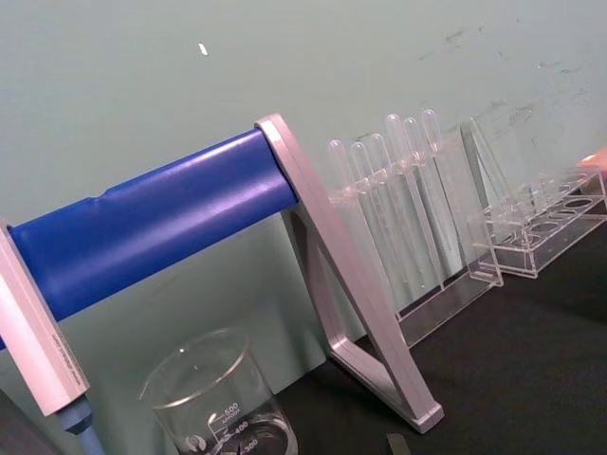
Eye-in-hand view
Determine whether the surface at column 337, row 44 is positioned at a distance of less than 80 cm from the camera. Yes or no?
yes
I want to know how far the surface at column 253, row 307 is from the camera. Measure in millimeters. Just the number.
451
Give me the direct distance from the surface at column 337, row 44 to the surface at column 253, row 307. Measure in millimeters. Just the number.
345
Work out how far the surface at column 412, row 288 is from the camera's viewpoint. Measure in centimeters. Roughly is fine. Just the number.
51
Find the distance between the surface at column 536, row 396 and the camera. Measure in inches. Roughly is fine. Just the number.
13
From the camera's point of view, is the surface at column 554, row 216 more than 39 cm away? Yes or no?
yes
